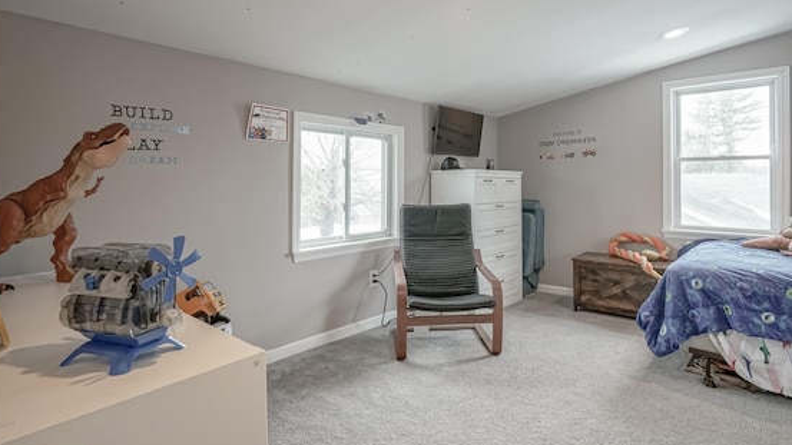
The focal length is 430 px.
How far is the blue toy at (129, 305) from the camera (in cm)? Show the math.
Endpoints: (69, 285), (195, 284)
Real size ≈ 26.7 cm
Size in the image = √((195 - 69)² + (285 - 284)²) = 126 px
Distance from the camera = focal length × real size / size in the image = 430 × 26.7 / 126 = 91.1 cm
